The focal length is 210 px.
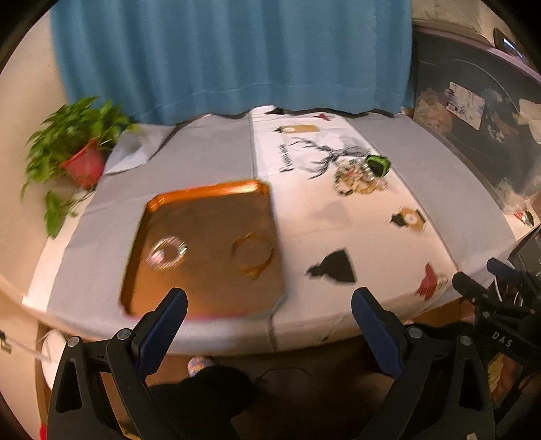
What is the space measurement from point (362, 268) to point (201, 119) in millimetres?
706

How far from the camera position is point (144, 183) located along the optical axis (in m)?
0.45

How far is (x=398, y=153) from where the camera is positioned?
1.503 feet

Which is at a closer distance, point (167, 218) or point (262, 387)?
point (167, 218)

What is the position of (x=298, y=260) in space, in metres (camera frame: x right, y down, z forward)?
(0.041, 0.043, 0.287)

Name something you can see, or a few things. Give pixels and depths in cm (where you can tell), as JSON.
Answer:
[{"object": "pale beaded bracelet", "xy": [167, 252]}, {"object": "tray", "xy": [203, 250], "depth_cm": 31.0}, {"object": "potted plant", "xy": [74, 149]}, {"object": "blue curtain", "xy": [233, 54], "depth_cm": 45.8}, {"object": "gold bangle", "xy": [254, 254]}]

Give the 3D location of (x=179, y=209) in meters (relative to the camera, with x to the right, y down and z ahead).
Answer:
(-0.173, -0.040, 0.374)

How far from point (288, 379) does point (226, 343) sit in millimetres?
510

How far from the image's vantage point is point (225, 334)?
231mm

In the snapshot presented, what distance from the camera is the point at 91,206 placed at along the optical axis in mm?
427

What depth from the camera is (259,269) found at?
283 millimetres

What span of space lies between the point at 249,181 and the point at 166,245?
19.1 cm

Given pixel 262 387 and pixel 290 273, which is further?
pixel 262 387

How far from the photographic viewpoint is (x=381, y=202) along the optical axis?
1.138 feet

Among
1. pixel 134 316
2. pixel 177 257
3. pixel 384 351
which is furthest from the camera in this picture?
pixel 177 257

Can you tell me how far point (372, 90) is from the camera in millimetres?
524

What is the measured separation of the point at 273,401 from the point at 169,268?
596 millimetres

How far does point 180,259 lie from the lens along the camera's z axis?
0.30 metres
